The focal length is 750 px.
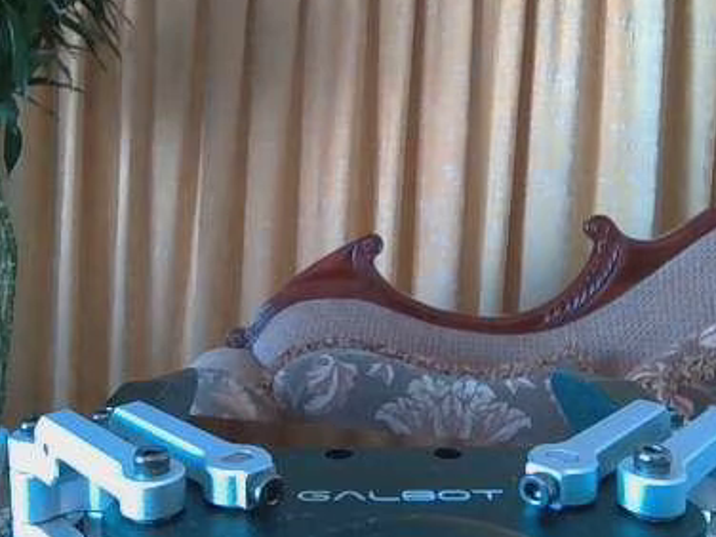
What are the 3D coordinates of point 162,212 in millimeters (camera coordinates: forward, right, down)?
(2454, -646, -188)

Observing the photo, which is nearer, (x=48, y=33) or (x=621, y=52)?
(x=48, y=33)

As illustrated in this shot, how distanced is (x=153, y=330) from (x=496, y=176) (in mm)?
1231

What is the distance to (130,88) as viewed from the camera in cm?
240.4

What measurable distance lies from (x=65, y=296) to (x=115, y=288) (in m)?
0.168

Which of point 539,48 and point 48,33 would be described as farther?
point 539,48

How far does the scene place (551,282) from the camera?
2353 mm

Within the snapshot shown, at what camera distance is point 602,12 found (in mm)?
2271

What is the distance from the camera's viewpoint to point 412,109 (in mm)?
2360

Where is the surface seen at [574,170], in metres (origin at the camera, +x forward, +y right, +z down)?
(2.314, 0.665, -0.306)

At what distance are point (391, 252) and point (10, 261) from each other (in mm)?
1099

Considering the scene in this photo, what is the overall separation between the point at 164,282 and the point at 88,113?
61.6 centimetres

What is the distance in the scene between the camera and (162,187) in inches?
96.25

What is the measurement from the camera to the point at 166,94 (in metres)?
2.402

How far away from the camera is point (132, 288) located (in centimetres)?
246.9

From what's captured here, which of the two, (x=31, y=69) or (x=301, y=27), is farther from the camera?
(x=301, y=27)

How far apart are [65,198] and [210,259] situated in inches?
20.41

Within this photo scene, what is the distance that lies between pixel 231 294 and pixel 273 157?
1.564 feet

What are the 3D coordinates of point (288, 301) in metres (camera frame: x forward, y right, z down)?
(1.874, -0.174, 0.080)

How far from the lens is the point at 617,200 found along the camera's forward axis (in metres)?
2.301

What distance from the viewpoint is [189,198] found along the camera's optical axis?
2.462 metres
